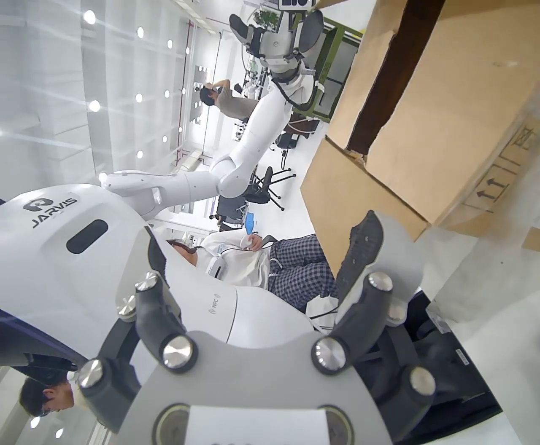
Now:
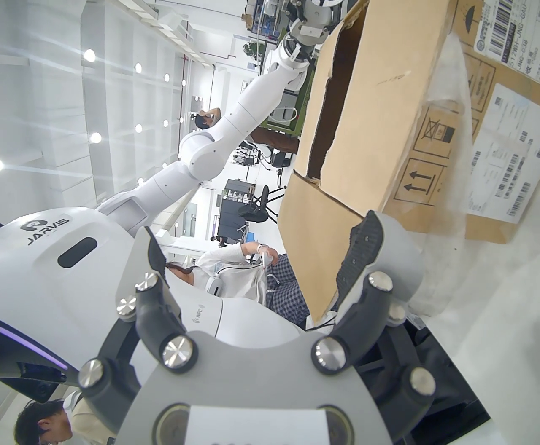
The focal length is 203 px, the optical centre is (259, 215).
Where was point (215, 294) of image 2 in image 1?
[217, 275]
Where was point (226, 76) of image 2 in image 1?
[233, 46]
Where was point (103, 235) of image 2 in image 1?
[114, 217]
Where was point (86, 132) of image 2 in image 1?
[85, 99]
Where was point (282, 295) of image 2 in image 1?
[285, 280]
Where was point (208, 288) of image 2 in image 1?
[210, 267]
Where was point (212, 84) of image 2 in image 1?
[218, 54]
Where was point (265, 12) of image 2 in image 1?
out of view
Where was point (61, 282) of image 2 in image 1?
[70, 269]
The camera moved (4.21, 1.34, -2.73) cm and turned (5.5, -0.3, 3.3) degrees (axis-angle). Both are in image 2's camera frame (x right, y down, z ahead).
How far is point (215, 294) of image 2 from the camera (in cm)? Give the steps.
Match in image 1: (217, 275)
Lens distortion: small
Without the rotation = (217, 275) rotated by (-5.5, 0.3, -3.3) degrees = (221, 299)
Parallax in x = 221 − 215 = 6 px, too small to triangulate
Depth ≈ 107.6 cm
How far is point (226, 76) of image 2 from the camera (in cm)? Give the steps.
Match in image 1: (233, 46)
Lens distortion: too large to triangulate
Depth ≈ 603.6 cm
